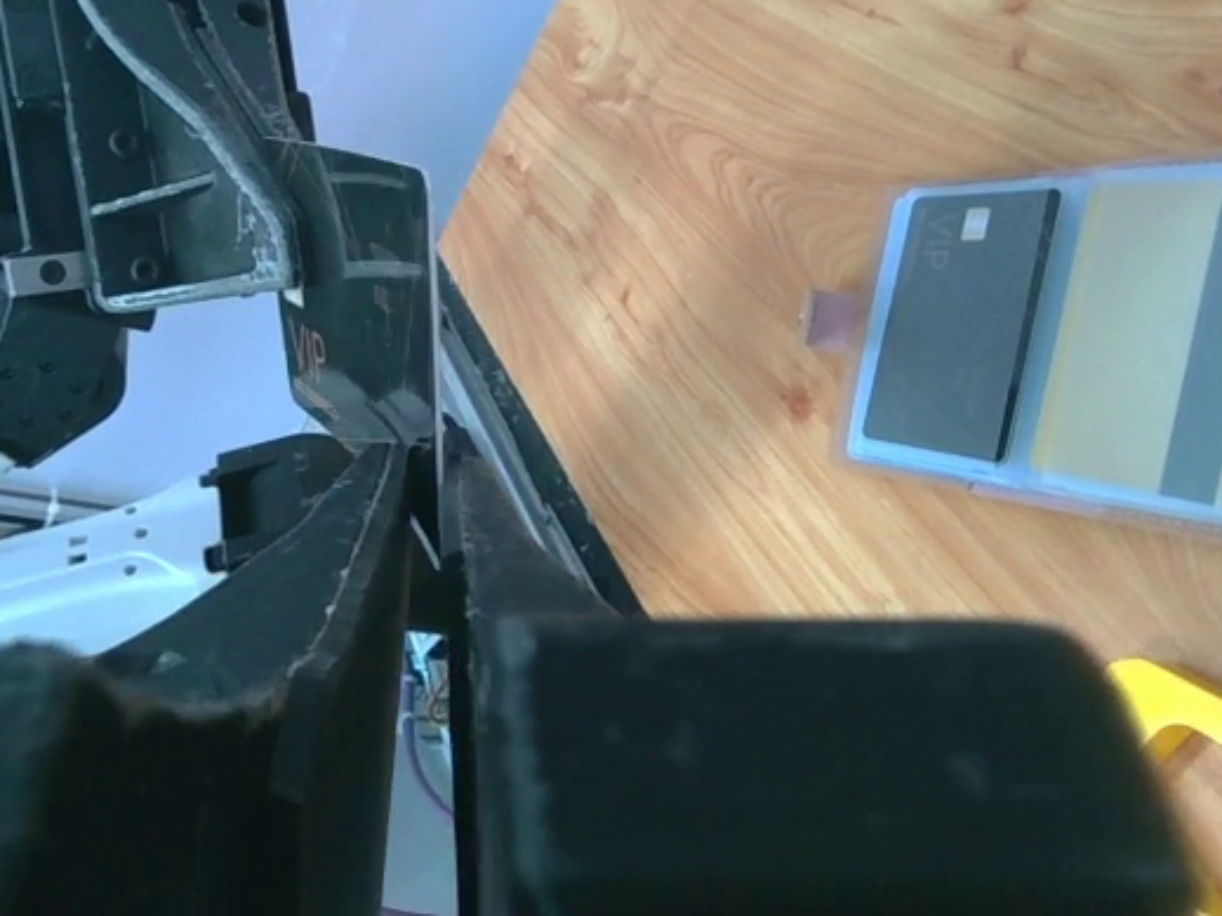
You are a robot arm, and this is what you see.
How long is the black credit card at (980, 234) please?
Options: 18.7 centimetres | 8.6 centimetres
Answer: 8.6 centimetres
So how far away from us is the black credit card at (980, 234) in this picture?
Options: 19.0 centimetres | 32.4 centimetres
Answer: 32.4 centimetres
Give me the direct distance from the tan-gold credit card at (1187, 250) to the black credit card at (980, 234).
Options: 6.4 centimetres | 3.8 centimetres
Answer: 6.4 centimetres
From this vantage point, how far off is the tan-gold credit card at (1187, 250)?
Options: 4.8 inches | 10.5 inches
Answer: 10.5 inches
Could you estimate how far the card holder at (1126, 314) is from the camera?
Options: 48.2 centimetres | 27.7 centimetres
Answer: 27.7 centimetres
